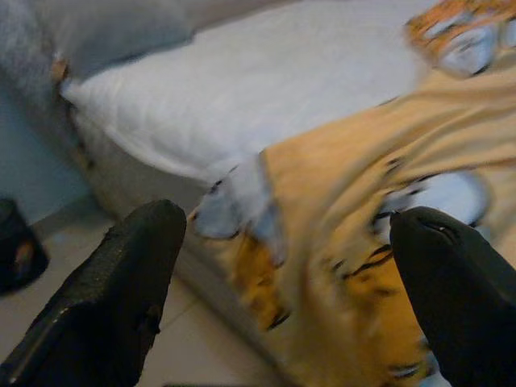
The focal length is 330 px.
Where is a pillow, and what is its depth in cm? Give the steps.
Pixel: (97, 34)
Edge pixels: (53, 39), (189, 39)
Span in pixels = 189 − 53 = 136 px
Actual span ≈ 38.0 cm
Distance = focal length × actual span ÷ span in pixels = 330 × 38.0 ÷ 136 = 92.2 cm
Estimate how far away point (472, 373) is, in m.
0.07
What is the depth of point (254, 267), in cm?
49.4
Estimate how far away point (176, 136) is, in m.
0.63
